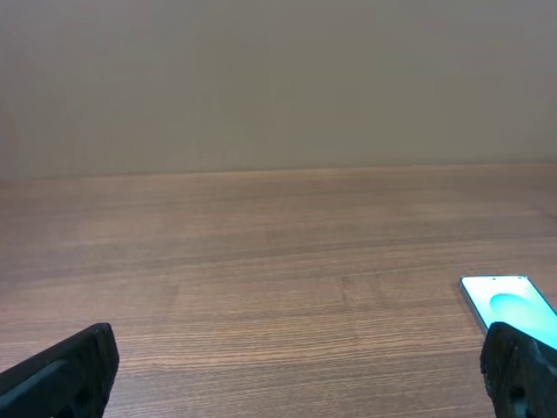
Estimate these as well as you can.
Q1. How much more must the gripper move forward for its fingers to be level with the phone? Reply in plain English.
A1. It's 21.3 centimeters.

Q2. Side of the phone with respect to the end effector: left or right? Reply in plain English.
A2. Going by the photo, right.

